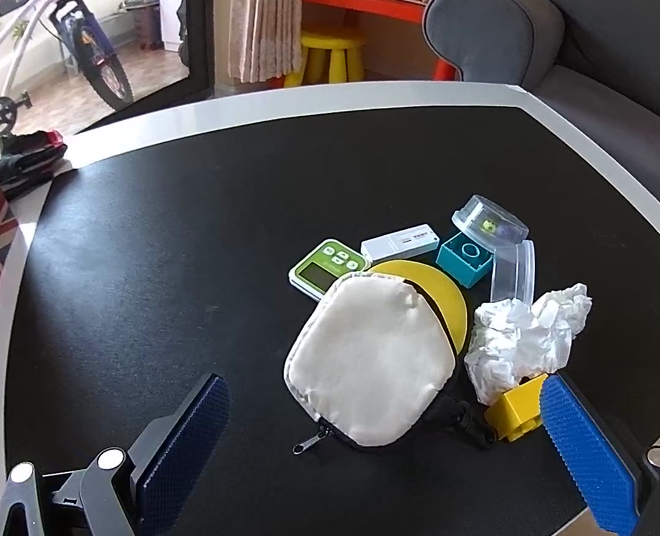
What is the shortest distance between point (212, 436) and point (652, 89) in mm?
1257

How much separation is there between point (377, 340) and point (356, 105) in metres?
0.348

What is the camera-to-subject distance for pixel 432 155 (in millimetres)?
365

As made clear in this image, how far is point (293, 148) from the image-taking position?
360 millimetres

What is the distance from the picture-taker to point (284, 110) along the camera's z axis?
417 mm

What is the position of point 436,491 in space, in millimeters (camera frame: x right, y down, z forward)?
(51, 115, 162)

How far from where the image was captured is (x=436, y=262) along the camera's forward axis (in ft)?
0.842

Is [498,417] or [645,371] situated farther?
[645,371]

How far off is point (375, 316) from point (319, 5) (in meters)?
1.625

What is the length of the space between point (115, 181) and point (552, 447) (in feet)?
1.381

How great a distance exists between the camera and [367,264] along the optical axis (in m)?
0.253

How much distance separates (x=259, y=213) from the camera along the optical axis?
294 millimetres

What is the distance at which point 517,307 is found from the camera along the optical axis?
186 mm

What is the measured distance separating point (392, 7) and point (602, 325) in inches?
42.64

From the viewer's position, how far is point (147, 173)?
332 mm

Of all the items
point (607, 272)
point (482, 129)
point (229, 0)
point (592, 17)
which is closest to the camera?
point (607, 272)

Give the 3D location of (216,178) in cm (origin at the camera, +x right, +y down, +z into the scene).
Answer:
(-10.5, -8.0, 32.4)

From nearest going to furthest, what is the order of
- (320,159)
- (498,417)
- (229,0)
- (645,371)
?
(498,417), (645,371), (320,159), (229,0)

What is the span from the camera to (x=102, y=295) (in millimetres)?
237

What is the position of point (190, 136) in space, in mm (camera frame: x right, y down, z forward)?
(-158, -143, 377)

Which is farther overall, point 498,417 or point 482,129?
point 482,129

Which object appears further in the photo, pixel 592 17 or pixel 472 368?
pixel 592 17

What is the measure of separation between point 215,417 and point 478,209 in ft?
0.700
